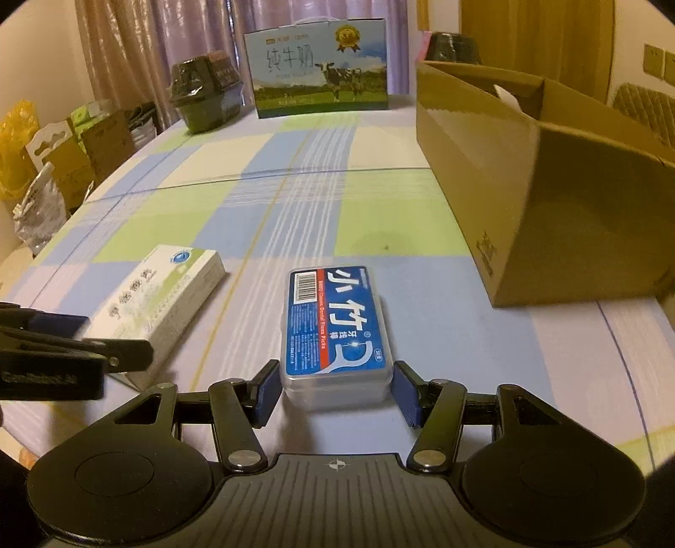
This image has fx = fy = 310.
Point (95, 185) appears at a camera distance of ninety-two centimetres.
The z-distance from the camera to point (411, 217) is twenty-eight centimetres.
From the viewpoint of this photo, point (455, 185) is twenty-six centimetres away.
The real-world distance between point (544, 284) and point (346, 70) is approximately fifty-three centimetres.
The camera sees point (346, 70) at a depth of forty-nine centimetres.
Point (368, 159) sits thirty-eight centimetres from the camera.
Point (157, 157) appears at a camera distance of fifty-one centimetres.
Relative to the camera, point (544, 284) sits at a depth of eighteen centimetres.
